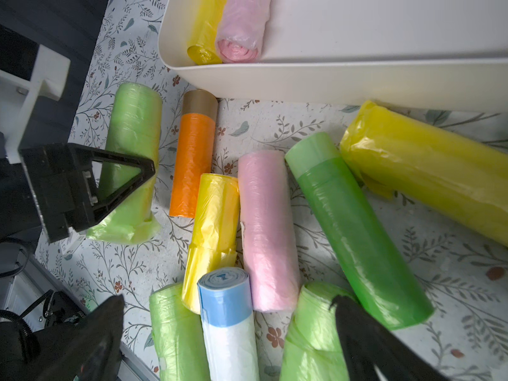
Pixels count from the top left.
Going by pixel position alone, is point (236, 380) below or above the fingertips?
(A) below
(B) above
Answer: (A)
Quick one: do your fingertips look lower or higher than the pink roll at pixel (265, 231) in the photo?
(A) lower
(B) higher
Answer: (A)
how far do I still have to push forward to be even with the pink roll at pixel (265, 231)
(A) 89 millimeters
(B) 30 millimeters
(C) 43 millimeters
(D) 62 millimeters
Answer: (A)
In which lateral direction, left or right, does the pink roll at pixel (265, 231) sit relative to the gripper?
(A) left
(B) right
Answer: (B)
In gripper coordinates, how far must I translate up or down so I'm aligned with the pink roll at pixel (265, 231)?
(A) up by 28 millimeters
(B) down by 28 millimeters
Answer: (B)
